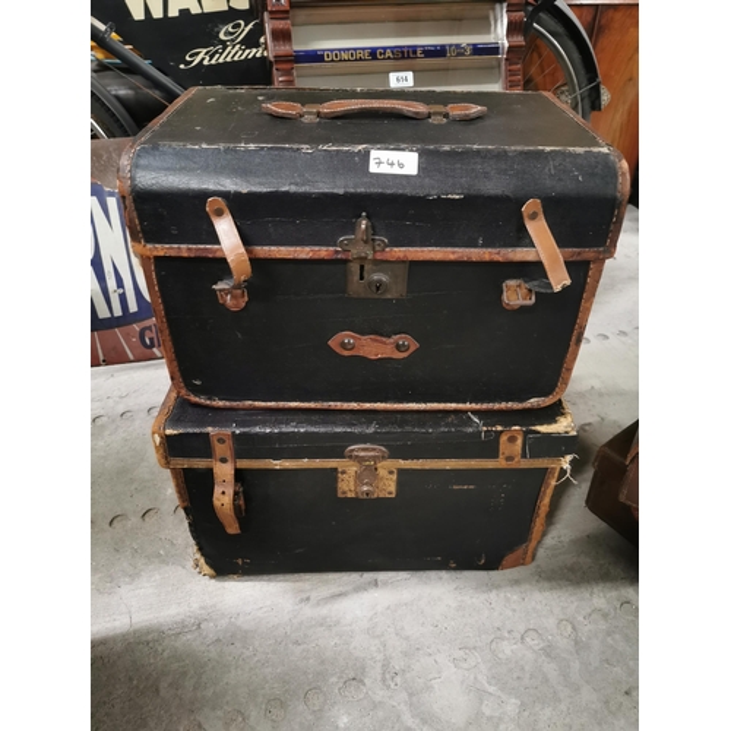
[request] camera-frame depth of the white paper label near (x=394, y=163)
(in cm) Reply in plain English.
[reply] The white paper label near (x=394, y=163) is at a depth of 86.2 cm.
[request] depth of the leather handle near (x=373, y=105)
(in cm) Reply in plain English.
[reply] The leather handle near (x=373, y=105) is at a depth of 92.8 cm.
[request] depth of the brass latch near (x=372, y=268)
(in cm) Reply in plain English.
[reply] The brass latch near (x=372, y=268) is at a depth of 90.2 cm.
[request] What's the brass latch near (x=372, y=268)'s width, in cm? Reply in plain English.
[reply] The real-world width of the brass latch near (x=372, y=268) is close to 6.7 cm.
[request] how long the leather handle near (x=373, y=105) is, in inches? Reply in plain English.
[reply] Measured end to end, the leather handle near (x=373, y=105) is approximately 9.7 in.
